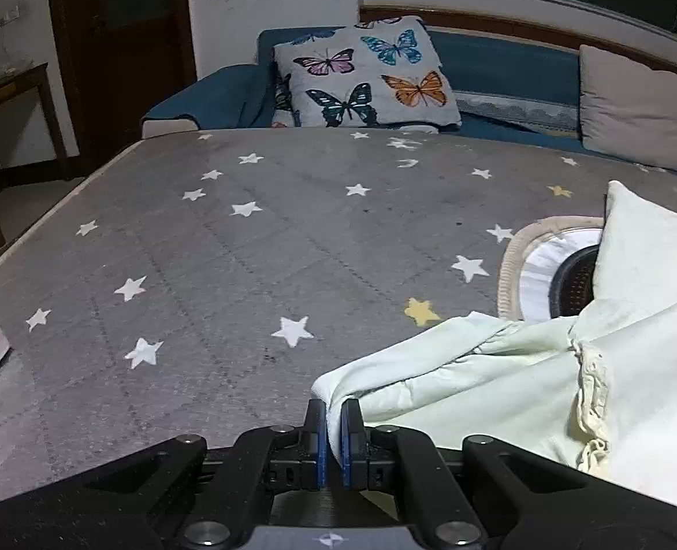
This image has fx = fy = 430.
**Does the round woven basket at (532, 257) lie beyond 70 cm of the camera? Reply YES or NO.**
NO

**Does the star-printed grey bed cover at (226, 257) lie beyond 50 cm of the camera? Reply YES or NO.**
NO

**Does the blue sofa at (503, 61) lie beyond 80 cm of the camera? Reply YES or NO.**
YES

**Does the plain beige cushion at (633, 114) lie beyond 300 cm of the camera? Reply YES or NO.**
NO

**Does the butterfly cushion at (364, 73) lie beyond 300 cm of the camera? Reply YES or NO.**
NO

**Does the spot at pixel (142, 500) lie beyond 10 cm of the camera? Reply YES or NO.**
NO

